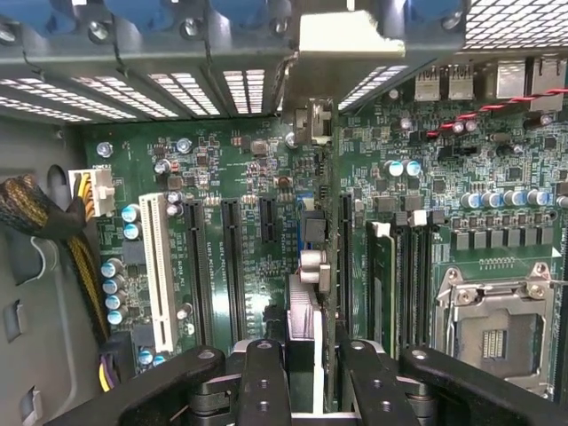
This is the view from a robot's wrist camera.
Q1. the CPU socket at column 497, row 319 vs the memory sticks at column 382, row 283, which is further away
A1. the CPU socket

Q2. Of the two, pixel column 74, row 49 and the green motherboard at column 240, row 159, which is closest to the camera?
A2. pixel column 74, row 49

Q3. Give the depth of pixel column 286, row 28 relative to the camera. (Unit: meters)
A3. around 0.081 m

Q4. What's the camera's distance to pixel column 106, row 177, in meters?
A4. around 0.179 m

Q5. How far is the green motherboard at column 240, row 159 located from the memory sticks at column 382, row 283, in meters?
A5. around 0.101 m

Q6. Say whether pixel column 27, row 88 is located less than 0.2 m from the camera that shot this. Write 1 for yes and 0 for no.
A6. 1

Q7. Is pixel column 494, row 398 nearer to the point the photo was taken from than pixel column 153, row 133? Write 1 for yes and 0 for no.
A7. 1

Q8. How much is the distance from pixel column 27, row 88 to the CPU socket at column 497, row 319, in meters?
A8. around 0.254 m

